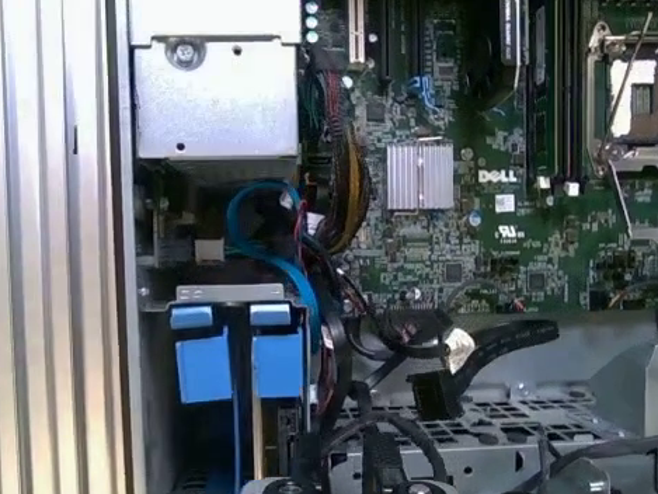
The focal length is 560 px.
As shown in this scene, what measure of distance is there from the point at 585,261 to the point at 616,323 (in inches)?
2.16

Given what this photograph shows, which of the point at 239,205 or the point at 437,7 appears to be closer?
the point at 239,205

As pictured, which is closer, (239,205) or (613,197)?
(239,205)

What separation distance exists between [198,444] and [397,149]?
0.751 ft

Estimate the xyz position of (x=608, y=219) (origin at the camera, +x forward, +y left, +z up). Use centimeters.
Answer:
(38.7, -18.9, 1.8)

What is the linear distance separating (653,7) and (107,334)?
0.428 m

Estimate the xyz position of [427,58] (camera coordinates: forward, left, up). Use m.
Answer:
(0.371, -0.063, 0.122)

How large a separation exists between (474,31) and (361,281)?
0.166m

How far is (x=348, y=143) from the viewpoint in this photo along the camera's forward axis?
0.947 ft

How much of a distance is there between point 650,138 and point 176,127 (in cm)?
32.5

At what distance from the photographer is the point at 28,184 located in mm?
364

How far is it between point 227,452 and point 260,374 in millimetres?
141

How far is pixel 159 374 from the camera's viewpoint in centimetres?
25.0

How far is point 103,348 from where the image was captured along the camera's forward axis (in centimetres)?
36.9

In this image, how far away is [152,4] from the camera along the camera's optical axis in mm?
211

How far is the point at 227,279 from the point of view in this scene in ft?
0.854

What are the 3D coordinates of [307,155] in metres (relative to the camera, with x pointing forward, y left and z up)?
(0.359, 0.014, 0.058)

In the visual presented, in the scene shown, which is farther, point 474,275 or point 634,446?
point 474,275

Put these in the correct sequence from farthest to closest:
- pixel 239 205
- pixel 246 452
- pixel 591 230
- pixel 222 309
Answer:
1. pixel 591 230
2. pixel 239 205
3. pixel 246 452
4. pixel 222 309

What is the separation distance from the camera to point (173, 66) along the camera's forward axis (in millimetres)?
214

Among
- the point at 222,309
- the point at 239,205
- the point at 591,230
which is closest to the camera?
the point at 222,309

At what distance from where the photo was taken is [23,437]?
361 mm

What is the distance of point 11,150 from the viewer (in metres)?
0.363
